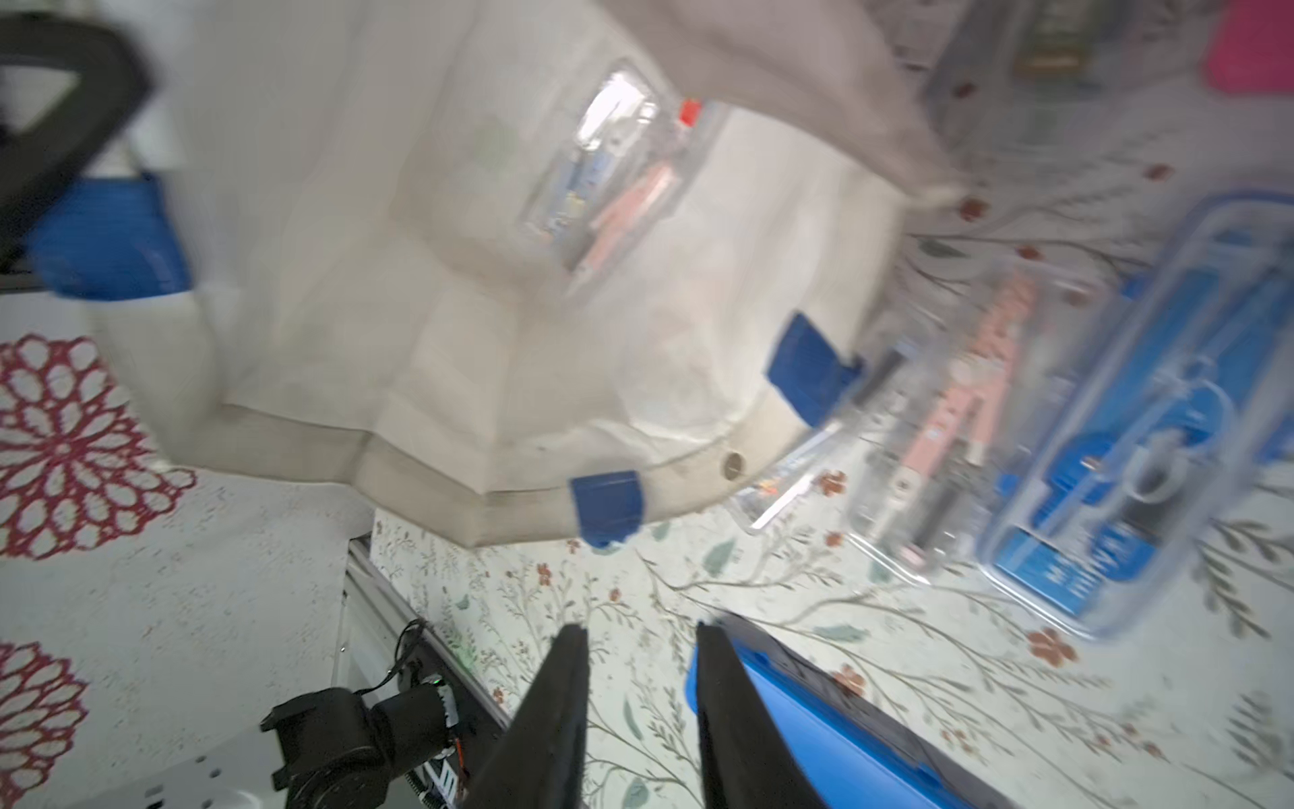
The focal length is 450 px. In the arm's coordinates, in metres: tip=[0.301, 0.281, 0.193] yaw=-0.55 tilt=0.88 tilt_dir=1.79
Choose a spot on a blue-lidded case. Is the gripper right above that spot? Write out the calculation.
Blue-lidded case: at (1175, 411)
Going straight down, the gripper lands at: (871, 539)
Gap right in the picture ≈ 0.107 m
Gap up in the picture ≈ 0.055 m
Picture right, in the arm's axes = (cos(yaw), sin(yaw)) = (cos(-0.55), sin(-0.55)) = (0.853, -0.523)
Picture up, in the arm's axes = (-sin(yaw), cos(yaw)) = (0.523, 0.853)
Move = gap right × picture right + gap up × picture up = 0.107 × (0.853, -0.523) + 0.055 × (0.523, 0.853) = (0.120, -0.009) m
Target = tip + move = (0.301, 0.281) + (0.120, -0.009) = (0.421, 0.272) m
Distance to move = √(0.120² + (-0.009)²) = 0.120 m
Lined up (within 0.02 m)? 0.120 ≥ 0.02, so no
